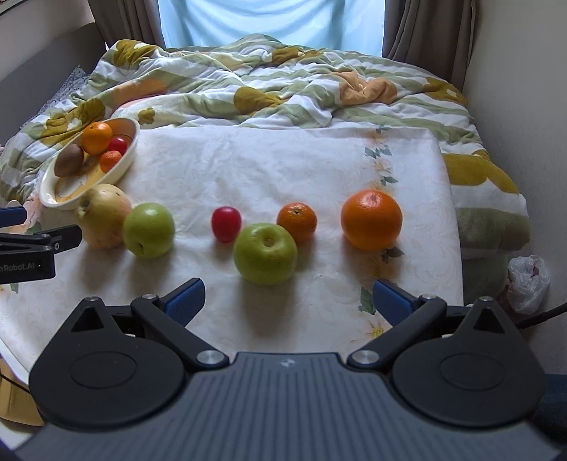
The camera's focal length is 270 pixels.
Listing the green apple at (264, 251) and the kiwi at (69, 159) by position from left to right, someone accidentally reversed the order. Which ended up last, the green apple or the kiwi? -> The kiwi.
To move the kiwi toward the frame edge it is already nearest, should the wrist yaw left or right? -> Right.
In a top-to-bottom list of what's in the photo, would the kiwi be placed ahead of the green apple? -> Yes.
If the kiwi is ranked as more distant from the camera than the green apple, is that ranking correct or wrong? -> Correct.
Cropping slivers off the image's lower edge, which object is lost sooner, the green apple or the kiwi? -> The green apple.
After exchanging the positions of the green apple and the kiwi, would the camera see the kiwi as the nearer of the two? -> Yes.
